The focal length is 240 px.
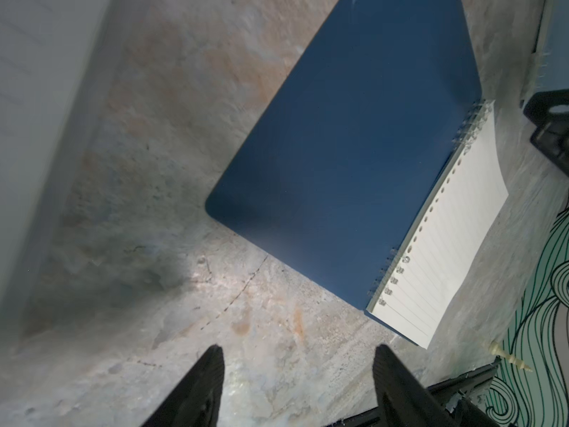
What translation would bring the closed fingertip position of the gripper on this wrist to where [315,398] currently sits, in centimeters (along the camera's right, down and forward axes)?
(2.1, 9.4, 10.3)

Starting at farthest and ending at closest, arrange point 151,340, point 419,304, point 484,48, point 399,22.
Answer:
point 419,304 > point 484,48 > point 399,22 > point 151,340

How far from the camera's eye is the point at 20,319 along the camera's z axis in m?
0.09

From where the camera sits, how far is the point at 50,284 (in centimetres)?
9.5

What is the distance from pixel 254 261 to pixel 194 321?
0.04 meters

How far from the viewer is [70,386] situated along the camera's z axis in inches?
4.23

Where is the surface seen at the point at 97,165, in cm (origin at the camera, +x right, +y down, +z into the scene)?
(-6.9, -1.6, 9.3)

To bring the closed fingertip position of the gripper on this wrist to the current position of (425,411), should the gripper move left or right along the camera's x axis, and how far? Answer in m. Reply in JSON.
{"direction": "right", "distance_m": 0.031}

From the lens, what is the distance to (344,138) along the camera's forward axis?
0.14 m

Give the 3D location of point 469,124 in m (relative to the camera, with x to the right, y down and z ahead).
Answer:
(0.171, -0.077, 0.211)

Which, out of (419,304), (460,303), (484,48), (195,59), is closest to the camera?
(195,59)

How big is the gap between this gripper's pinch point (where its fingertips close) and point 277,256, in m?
0.06

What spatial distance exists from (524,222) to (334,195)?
41.7 cm

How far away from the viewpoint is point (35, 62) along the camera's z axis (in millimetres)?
79

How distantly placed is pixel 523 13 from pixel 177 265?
35.8cm

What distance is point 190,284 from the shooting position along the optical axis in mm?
122

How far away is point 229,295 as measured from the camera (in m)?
0.13

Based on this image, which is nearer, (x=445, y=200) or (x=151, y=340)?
(x=151, y=340)

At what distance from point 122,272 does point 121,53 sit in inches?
3.10

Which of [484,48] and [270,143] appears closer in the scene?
[270,143]

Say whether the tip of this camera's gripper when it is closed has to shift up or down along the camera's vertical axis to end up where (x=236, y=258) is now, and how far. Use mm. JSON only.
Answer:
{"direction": "up", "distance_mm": 29}

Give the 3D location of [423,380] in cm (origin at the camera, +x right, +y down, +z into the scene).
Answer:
(18.4, 20.7, 30.3)

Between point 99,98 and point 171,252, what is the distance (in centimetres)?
6.2

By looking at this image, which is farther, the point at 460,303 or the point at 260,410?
the point at 460,303

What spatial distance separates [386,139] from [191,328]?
0.531 ft

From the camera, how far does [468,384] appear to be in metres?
0.41

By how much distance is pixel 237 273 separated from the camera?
0.13 metres
